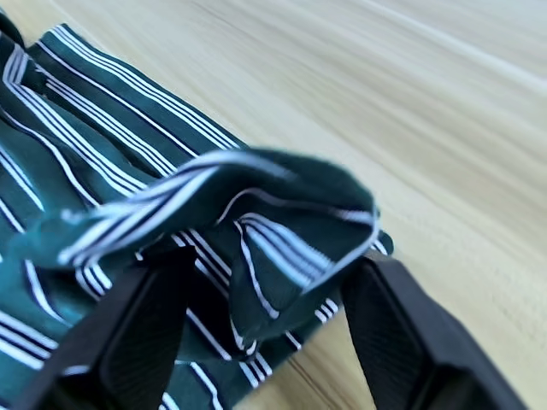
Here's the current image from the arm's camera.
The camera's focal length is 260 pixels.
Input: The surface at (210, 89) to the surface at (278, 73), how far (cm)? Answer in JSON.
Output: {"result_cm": 5.6}
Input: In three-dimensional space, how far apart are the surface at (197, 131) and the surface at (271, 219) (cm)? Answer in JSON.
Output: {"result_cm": 11.5}
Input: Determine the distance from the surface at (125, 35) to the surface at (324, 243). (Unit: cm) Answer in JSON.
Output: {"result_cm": 27.2}
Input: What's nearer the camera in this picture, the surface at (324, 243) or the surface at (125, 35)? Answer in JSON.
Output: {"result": "surface at (324, 243)"}
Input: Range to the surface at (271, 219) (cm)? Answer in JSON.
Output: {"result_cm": 8.7}
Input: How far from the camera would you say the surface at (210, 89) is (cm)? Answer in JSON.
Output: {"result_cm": 19.6}
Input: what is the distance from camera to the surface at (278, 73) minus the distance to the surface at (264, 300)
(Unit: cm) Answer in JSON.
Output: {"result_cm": 12.3}
